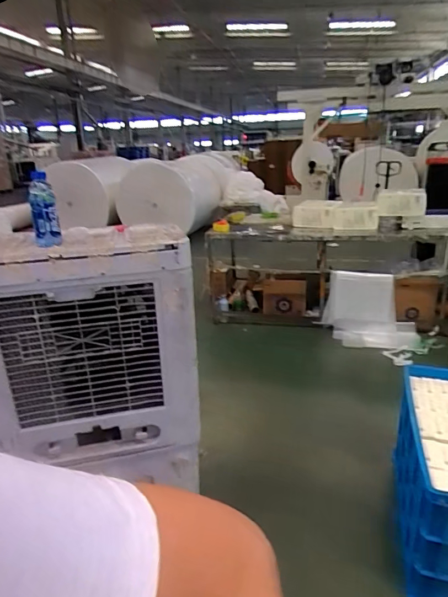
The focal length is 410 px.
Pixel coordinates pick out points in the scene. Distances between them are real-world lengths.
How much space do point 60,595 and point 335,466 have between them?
7.592ft

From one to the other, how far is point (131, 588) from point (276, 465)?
2292 mm

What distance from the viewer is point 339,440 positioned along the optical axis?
2.34 m

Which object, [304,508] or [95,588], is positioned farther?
[304,508]

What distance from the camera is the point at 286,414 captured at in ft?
8.43

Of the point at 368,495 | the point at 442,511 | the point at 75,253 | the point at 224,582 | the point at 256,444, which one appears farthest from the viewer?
the point at 256,444

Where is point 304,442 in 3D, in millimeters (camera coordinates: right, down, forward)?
(476, 850, 2399)

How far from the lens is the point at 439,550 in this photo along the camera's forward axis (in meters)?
1.34

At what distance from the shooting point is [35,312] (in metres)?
1.16

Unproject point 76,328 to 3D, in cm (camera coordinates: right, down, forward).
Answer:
(-44.0, 8.8, 121.7)

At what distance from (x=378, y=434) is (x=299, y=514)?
2.019ft

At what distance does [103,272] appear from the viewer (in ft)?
3.79

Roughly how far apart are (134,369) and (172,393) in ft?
0.52

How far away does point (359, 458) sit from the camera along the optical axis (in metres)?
2.22

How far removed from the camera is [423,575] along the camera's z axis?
1402mm

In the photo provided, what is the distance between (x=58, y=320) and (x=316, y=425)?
178.0 centimetres

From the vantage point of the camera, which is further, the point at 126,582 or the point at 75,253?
the point at 75,253

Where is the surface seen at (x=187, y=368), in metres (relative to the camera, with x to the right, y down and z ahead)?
(-0.123, 0.237, 1.381)

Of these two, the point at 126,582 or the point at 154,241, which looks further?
the point at 154,241

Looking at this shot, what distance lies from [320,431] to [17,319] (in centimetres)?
186.1

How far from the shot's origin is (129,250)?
114.9cm

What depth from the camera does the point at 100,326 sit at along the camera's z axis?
1236 mm

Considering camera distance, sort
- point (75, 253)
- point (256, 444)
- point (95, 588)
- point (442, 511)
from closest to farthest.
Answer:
point (95, 588)
point (75, 253)
point (442, 511)
point (256, 444)
